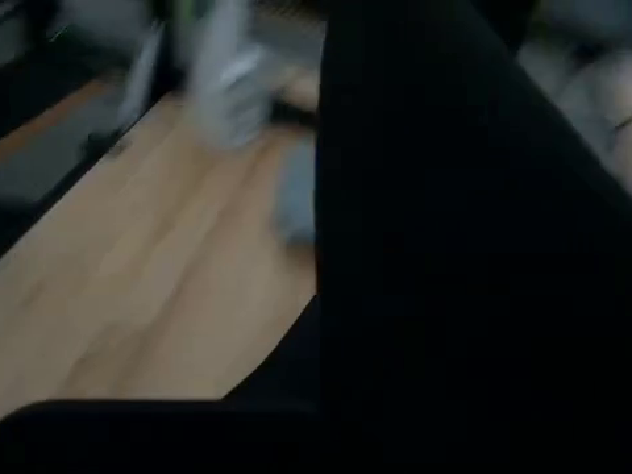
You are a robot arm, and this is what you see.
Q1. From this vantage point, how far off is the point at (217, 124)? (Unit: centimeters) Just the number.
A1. 60.8

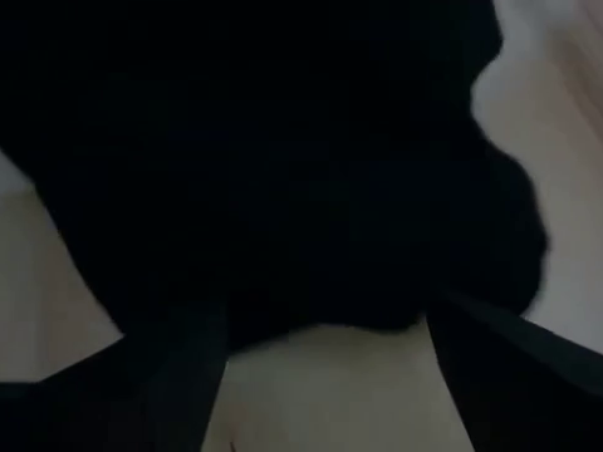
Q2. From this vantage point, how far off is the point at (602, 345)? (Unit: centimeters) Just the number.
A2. 15.5

